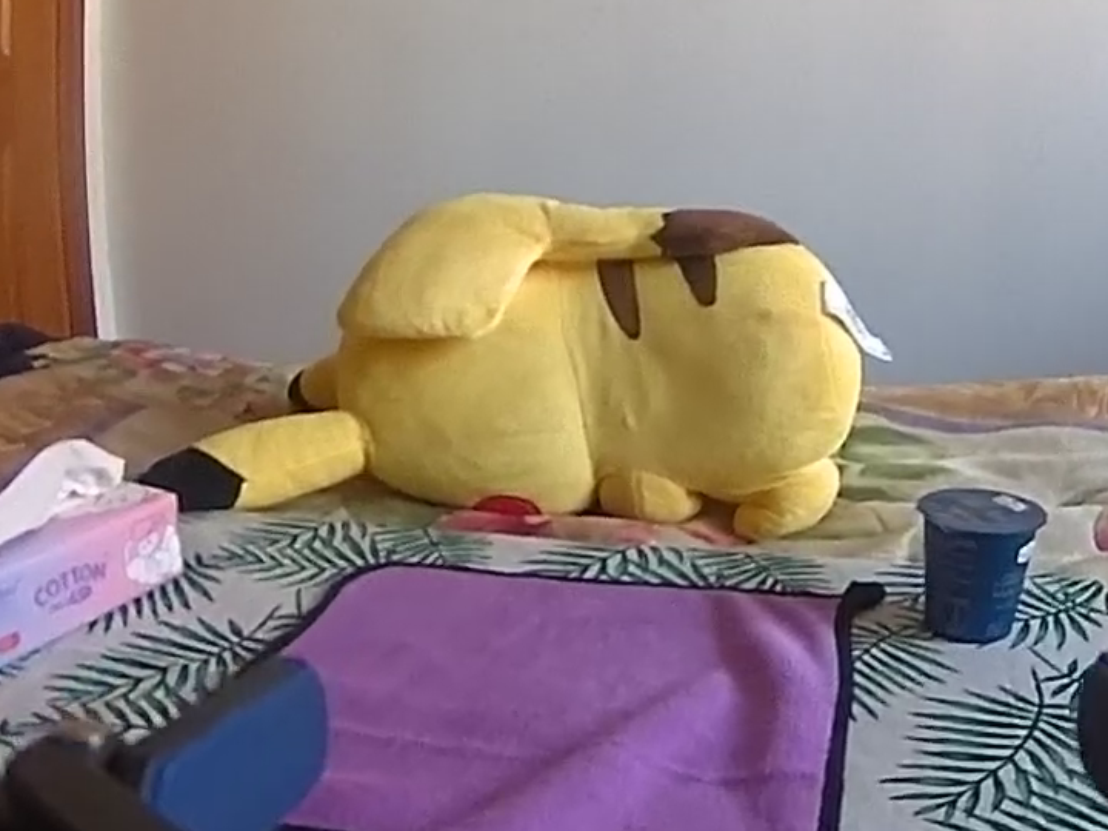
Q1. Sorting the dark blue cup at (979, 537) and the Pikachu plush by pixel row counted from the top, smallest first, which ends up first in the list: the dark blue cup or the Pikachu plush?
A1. The Pikachu plush.

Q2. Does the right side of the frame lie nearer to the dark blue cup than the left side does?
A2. Yes.

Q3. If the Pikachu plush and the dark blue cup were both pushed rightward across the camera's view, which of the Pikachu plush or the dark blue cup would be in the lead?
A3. The dark blue cup.

